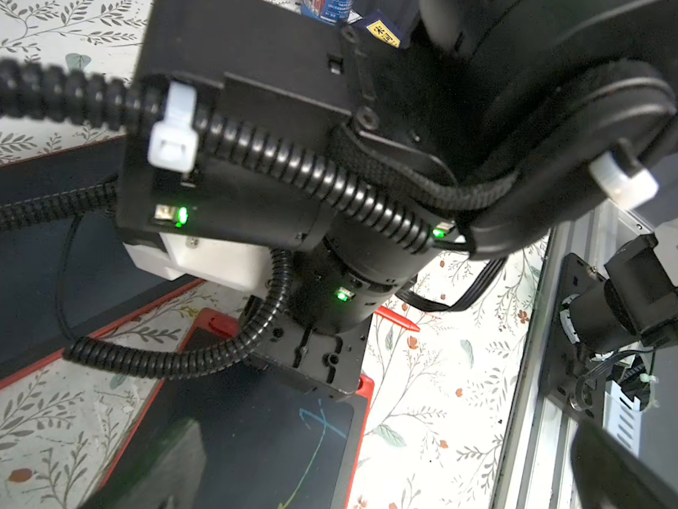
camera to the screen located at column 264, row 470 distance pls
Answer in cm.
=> about 26.3 centimetres
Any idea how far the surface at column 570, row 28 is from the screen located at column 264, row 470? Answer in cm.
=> about 27.6 centimetres
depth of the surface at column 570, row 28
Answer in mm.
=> about 65 millimetres
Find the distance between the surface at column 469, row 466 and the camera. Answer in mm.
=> about 308 millimetres
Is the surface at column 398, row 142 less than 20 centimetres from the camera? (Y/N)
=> Y
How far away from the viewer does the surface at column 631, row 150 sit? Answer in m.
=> about 0.072 metres
